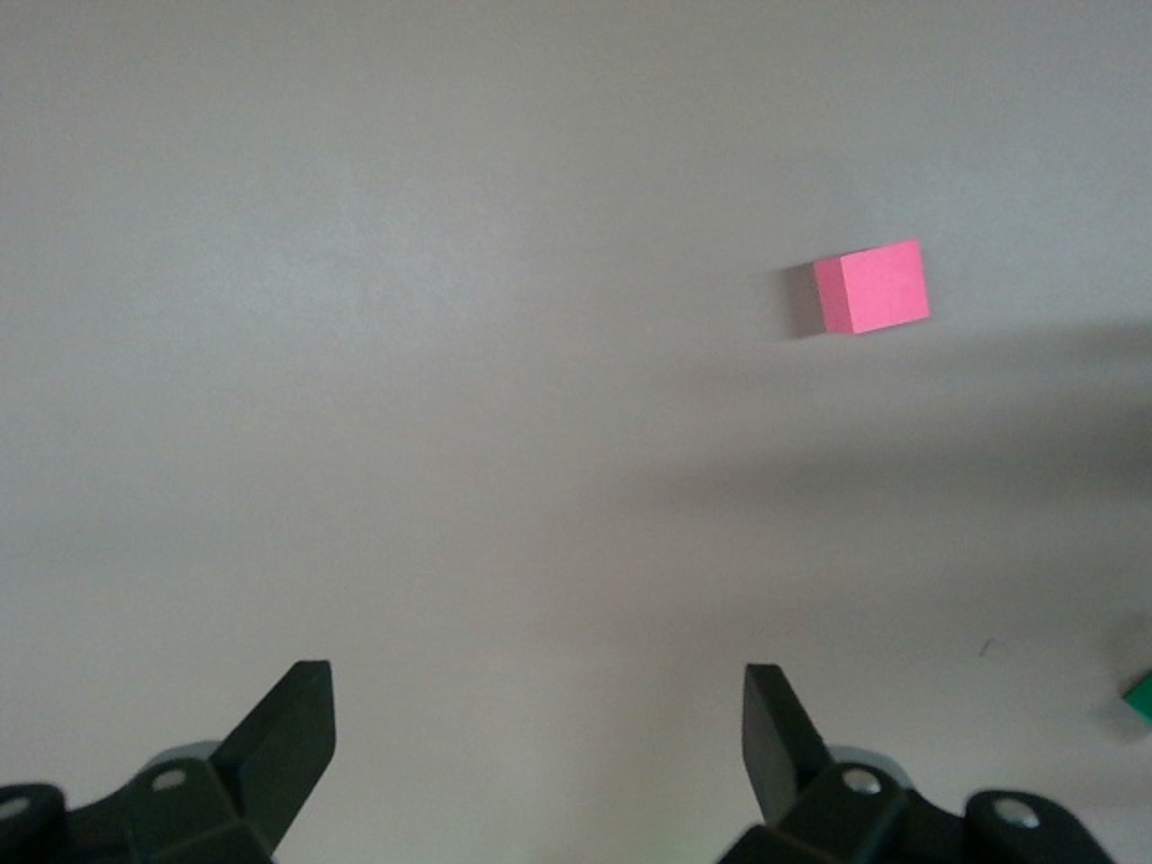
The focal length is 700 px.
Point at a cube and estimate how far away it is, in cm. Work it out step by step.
Pixel: (870, 288)
Edge pixels: (865, 251), (881, 326)
Apparent size = sqrt((881 - 865)^2 + (326 - 251)^2) = 77 px
Physical size ≈ 5.7 cm
Distance = focal length * physical size / apparent size = 700 * 5.7 / 77 = 51.8 cm
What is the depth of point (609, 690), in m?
0.643
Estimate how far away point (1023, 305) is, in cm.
57.8
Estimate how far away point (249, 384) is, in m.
0.588
